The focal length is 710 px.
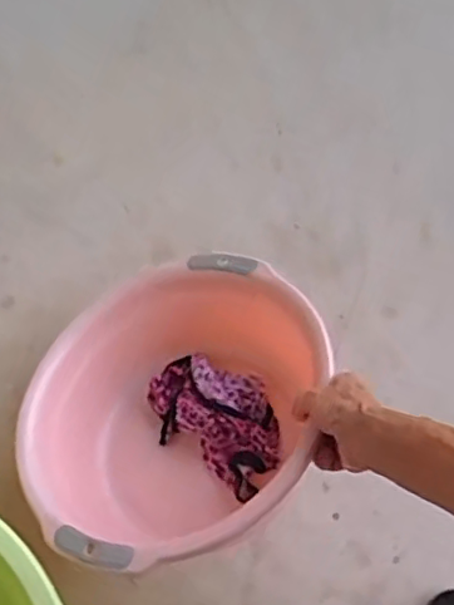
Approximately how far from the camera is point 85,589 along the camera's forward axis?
2.518 ft

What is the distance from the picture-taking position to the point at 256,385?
0.767m

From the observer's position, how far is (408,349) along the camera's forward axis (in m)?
0.920

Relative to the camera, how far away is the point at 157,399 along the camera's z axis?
79.5 centimetres

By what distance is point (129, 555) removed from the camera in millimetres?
594

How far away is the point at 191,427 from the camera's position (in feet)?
2.462

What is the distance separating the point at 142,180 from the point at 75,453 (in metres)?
0.372

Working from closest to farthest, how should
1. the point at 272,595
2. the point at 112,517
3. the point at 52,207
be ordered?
the point at 112,517 < the point at 272,595 < the point at 52,207

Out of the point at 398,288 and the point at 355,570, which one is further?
the point at 398,288

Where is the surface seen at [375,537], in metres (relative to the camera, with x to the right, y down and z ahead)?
(0.169, 0.268, 0.821)

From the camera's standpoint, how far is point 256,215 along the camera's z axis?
923 mm

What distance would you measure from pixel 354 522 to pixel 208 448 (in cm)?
20.5

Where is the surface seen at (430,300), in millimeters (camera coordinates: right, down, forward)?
(262, -3, 928)

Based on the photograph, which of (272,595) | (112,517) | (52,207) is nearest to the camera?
(112,517)

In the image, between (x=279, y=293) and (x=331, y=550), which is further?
(x=331, y=550)

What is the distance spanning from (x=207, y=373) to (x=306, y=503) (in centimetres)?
19.9

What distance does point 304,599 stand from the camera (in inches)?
31.44

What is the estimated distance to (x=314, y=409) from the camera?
1.961 ft

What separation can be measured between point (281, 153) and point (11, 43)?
38.2cm

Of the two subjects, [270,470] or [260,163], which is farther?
[260,163]

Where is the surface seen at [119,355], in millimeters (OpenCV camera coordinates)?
(-121, 60, 791)

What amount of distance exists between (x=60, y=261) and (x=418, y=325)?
462mm

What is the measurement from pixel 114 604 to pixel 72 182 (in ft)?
1.665
